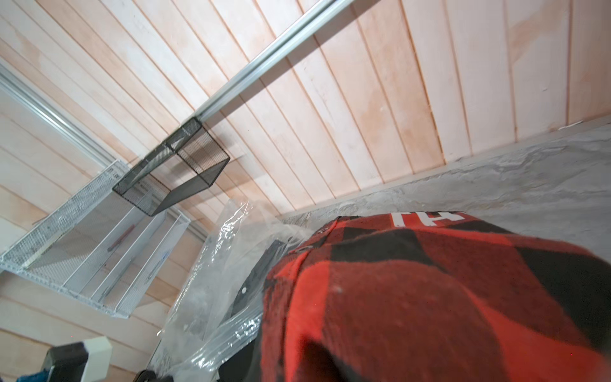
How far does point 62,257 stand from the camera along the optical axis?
1.938 ft

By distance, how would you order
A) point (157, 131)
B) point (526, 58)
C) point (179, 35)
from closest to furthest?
point (526, 58), point (179, 35), point (157, 131)

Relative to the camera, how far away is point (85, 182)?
2.236 feet

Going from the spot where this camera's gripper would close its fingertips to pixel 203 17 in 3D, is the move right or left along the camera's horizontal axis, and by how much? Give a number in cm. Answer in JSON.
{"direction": "left", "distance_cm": 17.9}

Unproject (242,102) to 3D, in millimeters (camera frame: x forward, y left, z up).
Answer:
(521, 125, 195)

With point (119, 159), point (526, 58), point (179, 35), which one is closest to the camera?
point (526, 58)

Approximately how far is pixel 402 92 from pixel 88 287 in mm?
922

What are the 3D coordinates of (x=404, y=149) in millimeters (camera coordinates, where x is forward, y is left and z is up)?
(491, -258, 85)

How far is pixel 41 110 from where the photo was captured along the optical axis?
63.5 centimetres

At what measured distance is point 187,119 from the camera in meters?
0.516

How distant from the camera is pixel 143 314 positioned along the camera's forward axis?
0.715 metres

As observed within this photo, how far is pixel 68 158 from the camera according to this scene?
26.21 inches

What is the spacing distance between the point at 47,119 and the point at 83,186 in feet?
0.747

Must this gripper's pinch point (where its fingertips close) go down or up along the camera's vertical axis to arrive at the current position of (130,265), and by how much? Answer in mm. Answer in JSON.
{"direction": "down", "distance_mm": 180}

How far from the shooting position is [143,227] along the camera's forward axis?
75.2 centimetres

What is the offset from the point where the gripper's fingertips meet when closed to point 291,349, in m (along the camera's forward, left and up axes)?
(-0.031, 0.001, 0.005)

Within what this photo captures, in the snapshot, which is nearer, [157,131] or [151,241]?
[157,131]

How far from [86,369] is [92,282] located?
0.570 m

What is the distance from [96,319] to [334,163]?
0.811m

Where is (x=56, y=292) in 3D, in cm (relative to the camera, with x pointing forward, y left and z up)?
(58.0, 64.7, -26.6)

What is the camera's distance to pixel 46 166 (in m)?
0.625

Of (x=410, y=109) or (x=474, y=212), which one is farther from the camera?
(x=410, y=109)

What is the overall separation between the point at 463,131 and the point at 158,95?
28.40 inches

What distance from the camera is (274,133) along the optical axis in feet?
1.829

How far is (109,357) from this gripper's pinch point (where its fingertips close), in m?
0.243

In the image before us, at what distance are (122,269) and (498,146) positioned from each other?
1.030 meters
